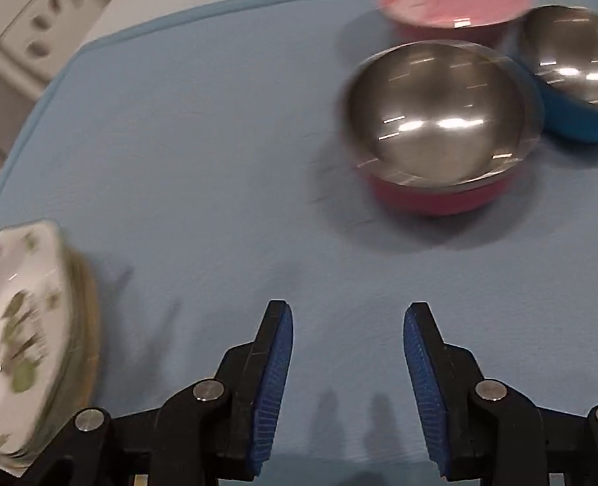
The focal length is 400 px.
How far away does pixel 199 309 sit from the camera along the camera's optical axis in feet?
0.867

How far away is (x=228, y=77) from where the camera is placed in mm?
365

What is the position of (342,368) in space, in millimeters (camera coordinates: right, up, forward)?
(24, -73, 224)

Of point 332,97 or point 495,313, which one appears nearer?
point 495,313

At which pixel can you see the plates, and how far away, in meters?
(17, 336), 0.270 meters

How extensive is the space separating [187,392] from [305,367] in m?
0.158

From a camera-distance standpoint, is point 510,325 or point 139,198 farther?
point 139,198

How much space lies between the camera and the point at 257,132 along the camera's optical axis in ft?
1.052

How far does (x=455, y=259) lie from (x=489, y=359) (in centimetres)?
6.5

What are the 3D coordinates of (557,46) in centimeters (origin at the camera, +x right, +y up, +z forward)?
(19.7, 15.0, 23.6)

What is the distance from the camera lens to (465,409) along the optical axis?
0.072 meters

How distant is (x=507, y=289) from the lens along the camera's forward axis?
8.51 inches

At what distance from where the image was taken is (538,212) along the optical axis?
0.229 meters

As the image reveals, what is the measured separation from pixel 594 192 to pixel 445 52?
0.143 metres

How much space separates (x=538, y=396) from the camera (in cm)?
18.4

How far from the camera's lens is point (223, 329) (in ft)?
0.832

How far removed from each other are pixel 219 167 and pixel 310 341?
0.522 ft

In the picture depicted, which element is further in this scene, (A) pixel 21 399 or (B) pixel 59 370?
(A) pixel 21 399
